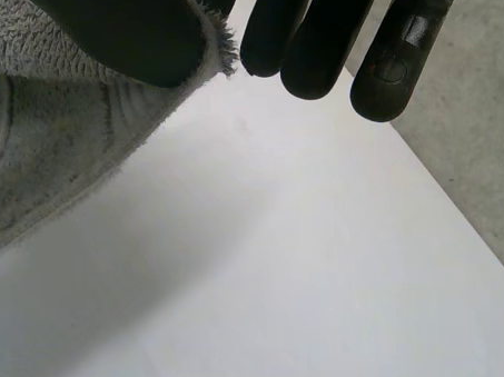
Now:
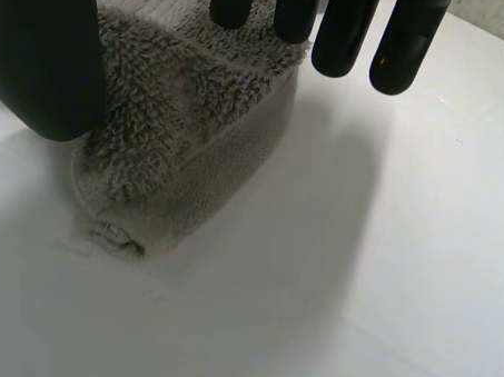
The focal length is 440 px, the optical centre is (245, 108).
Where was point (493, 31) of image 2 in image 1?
[468, 216]
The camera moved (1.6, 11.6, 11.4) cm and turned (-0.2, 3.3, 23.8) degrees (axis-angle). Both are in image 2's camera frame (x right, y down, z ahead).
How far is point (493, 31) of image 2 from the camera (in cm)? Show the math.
In image 1: (468, 216)
Lens distortion: small
Without the rotation = (468, 216) rotated by (0.2, -3.3, -23.8) degrees = (461, 120)
Disparity in y = 120 - 31 = 89 px
Pixels from centre = 120 - 108 = 12 px
Depth = (focal length * move down - pixels from centre * move ahead) / disparity = (440 * 11.6 - 12 * 11.4) / 89 = (5104 - 136.8) / 89 = 4967.2 / 89 = 55.8 cm
